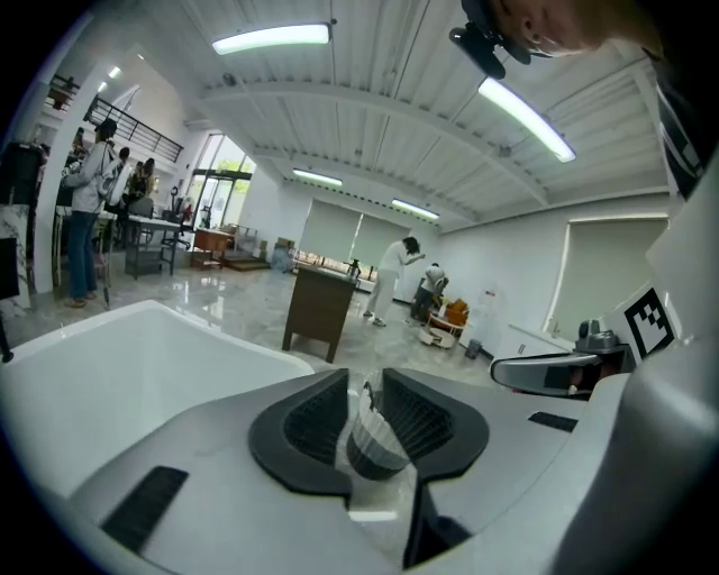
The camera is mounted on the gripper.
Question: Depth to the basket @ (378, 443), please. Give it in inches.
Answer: I'd say 21 in.

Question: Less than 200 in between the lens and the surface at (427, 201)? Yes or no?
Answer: Yes.

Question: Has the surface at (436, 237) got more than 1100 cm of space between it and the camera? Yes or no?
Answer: No.

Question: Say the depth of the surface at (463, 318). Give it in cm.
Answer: 332 cm, roughly.

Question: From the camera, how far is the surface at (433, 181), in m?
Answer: I'd say 2.94 m.

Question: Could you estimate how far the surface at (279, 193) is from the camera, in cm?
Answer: Depth: 408 cm.

